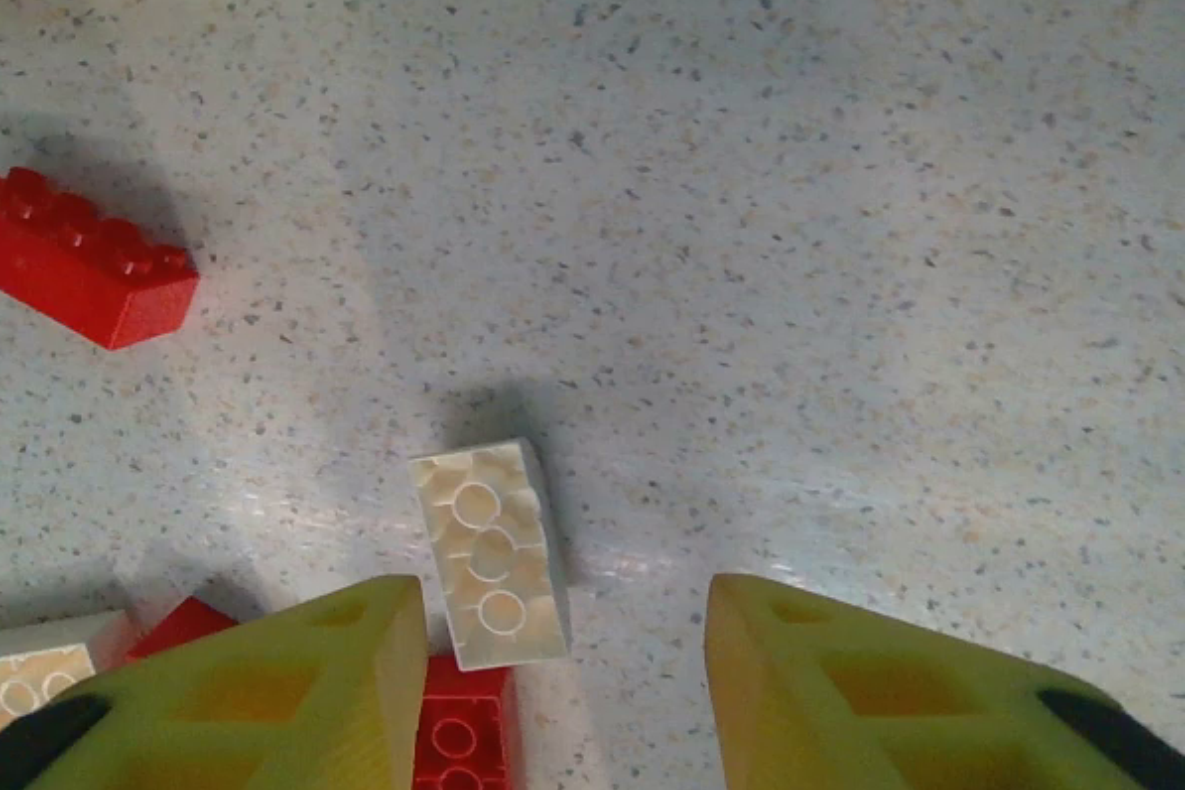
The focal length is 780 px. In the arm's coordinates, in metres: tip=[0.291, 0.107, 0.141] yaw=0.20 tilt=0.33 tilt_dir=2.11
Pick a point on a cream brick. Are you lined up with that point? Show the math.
Cream brick: at (491, 552)
Spot straight below the gripper: (613, 379)
Error right in the image: about -0.031 m
Error up in the image: about -0.045 m
Image right, in the arm's axes = (cos(yaw), sin(yaw)) = (cos(0.20), sin(0.20)) = (0.980, 0.199)
Image up, in the arm's axes = (-sin(yaw), cos(yaw)) = (-0.199, 0.980)
Move = error right * image right + error up * image up = -0.031 * (0.980, 0.199) + (-0.045) * (-0.199, 0.980) = (-0.021, -0.050) m
Goal = tip + move = (0.291, 0.107) + (-0.021, -0.050) = (0.270, 0.057) m
Distance to move = sqrt((-0.021)^2 + (-0.050)^2) = 0.054 m
Lined up (within 0.02 m)? 0.054 >= 0.02, so no
